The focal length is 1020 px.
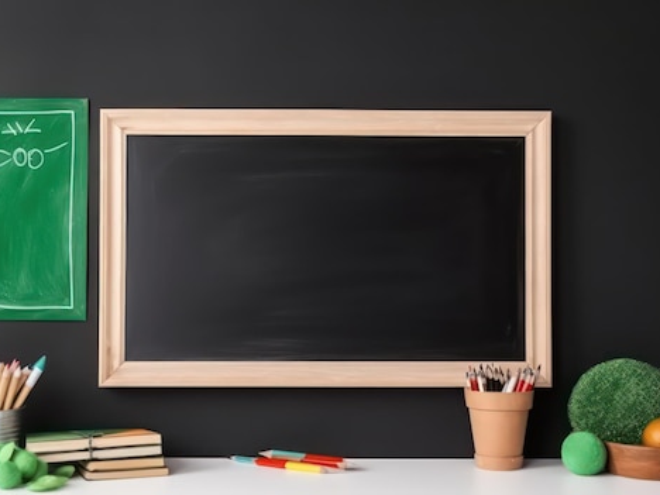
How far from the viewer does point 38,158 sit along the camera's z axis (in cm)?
231

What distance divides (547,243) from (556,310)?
16cm

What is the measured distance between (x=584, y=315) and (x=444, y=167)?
18.4 inches

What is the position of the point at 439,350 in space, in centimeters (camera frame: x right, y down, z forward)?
(25, 23, 230)

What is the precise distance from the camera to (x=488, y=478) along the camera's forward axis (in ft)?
6.82

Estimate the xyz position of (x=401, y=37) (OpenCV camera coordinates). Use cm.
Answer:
(16, -48, 235)

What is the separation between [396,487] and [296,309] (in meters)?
0.50

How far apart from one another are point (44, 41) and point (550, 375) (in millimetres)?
1379

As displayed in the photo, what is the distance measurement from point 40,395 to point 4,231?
0.38 metres

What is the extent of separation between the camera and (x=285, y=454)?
2.19m

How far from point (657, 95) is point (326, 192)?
80 centimetres

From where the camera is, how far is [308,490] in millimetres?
1953

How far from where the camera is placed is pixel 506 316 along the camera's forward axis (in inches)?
90.8

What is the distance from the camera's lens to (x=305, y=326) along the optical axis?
7.55 feet

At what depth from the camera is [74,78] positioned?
7.67ft

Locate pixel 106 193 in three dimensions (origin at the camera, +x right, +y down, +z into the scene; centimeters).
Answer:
(-50, -12, 230)

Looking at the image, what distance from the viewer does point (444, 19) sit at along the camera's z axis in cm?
235

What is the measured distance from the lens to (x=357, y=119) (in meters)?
2.30
